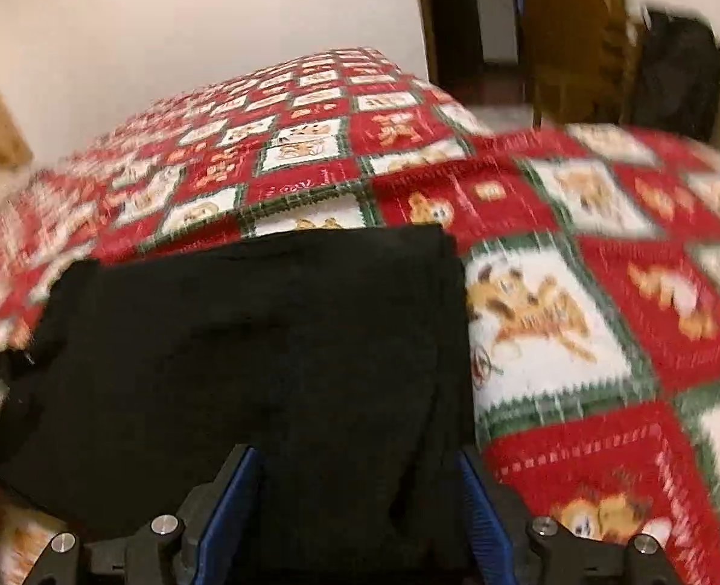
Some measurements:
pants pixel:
x=264, y=362
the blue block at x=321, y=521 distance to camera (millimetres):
blue block not found
